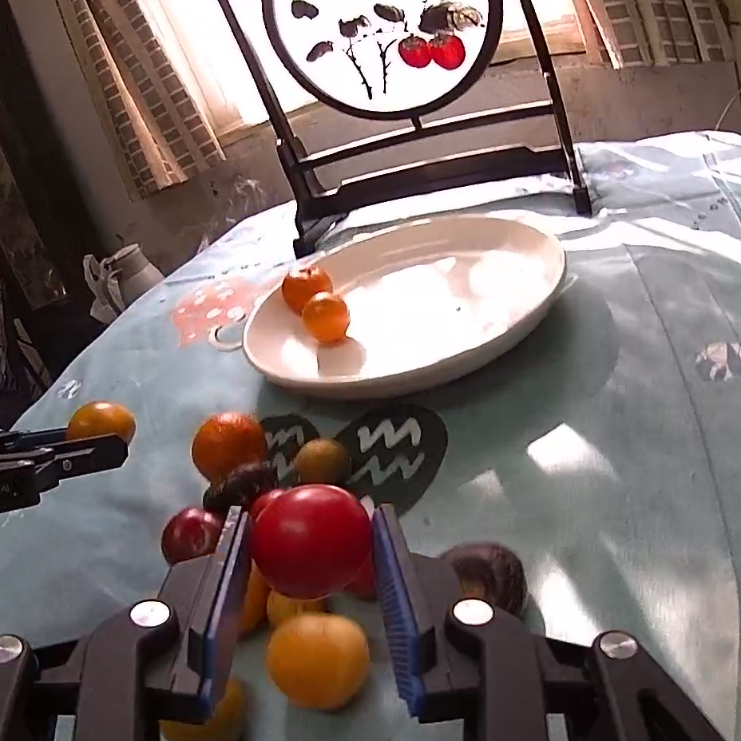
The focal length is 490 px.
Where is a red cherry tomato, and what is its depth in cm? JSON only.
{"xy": [311, 540], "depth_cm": 11.1}
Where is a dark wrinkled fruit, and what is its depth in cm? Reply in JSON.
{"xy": [488, 568], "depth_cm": 16.7}
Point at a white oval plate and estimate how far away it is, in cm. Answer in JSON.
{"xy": [439, 295], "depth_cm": 37.9}
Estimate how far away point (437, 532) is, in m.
0.215
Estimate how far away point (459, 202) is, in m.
0.556
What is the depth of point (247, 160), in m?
1.271
